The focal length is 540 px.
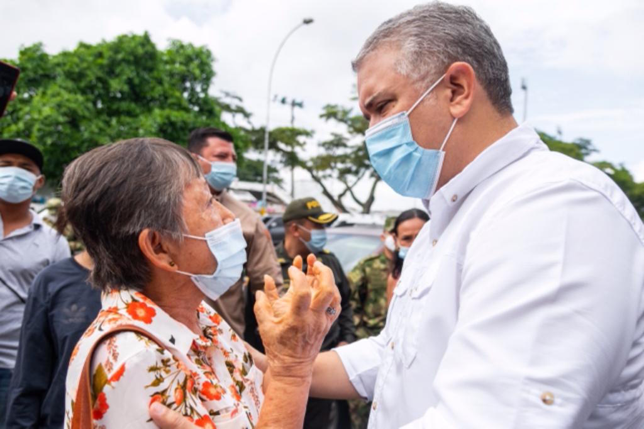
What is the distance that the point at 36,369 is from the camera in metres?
2.50

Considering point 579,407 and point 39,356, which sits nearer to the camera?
point 579,407

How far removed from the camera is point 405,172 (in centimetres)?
176

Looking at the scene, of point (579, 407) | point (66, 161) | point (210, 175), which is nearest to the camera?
point (579, 407)

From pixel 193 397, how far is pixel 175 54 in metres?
24.3

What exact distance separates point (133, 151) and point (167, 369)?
0.70 meters

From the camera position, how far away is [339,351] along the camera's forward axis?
206 centimetres

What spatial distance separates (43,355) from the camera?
2.52m

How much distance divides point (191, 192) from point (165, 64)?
78.3ft

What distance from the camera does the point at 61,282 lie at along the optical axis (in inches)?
103

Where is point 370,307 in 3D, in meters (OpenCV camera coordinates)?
(0.41, 0.78, 4.57)

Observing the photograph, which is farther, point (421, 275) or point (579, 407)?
point (421, 275)

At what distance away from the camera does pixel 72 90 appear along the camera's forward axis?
22.3m

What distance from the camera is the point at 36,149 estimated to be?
397cm

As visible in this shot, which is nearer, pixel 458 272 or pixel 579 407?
pixel 579 407

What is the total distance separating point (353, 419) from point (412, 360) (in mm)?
3131

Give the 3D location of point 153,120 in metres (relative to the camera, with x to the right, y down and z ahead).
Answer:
(-6.79, -3.78, 21.77)

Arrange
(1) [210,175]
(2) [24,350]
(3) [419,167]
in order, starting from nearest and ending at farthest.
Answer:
(3) [419,167] → (2) [24,350] → (1) [210,175]

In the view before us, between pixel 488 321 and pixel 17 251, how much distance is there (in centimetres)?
342

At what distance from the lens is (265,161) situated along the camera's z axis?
2514cm

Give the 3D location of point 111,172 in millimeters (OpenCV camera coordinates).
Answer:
(-655, -132, 1684)

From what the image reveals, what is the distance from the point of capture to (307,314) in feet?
4.79

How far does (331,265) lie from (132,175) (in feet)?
9.59
